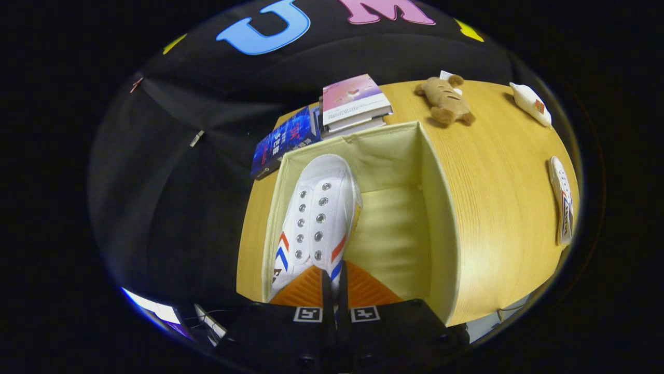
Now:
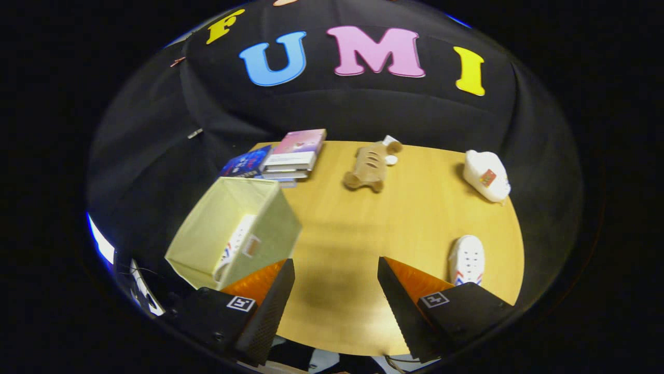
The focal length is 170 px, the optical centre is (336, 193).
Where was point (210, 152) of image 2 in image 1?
[223, 152]
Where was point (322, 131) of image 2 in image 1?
[367, 76]
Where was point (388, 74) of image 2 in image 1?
[404, 22]
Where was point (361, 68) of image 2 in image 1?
[376, 17]
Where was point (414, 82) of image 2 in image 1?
[430, 28]
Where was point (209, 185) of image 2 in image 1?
[240, 186]
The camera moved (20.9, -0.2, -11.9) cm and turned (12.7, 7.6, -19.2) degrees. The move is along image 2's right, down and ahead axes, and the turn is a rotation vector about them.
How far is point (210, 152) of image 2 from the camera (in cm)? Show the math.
In image 1: (223, 152)
Lens distortion: too large to triangulate
Depth by eye ≈ 87.5 cm
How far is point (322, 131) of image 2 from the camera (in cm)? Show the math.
In image 1: (367, 76)
Lens distortion: too large to triangulate
Depth by eye ≈ 62.1 cm
